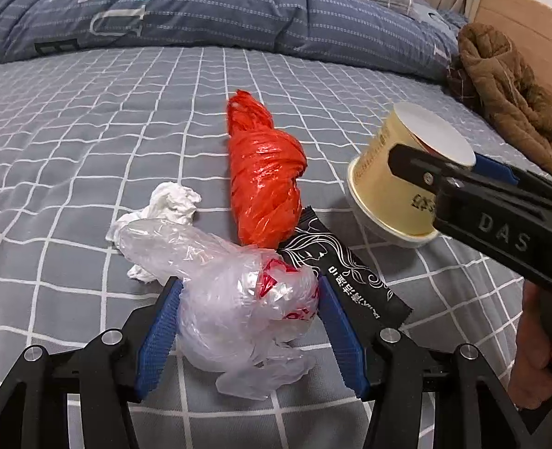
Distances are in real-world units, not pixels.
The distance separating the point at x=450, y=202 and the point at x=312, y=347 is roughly 11.3 centimeters.
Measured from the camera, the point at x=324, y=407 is 13.0 centimeters away.
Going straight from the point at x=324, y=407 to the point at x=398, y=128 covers 16.1 centimeters.
